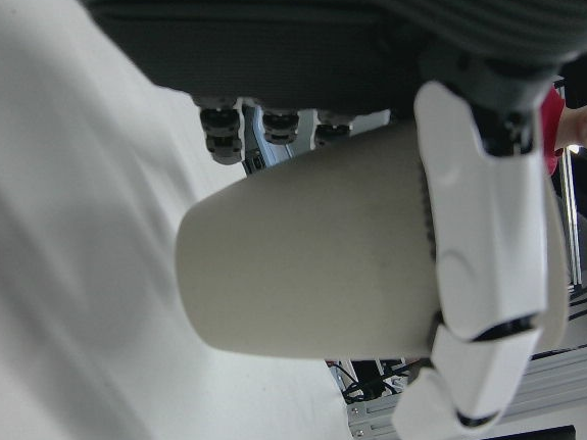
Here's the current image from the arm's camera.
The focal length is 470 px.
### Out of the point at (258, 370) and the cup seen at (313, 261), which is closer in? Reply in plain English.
The cup seen at (313, 261) is the nearer one.

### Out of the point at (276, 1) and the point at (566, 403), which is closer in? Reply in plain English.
The point at (276, 1) is the nearer one.

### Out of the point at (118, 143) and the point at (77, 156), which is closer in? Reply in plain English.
The point at (77, 156) is the nearer one.

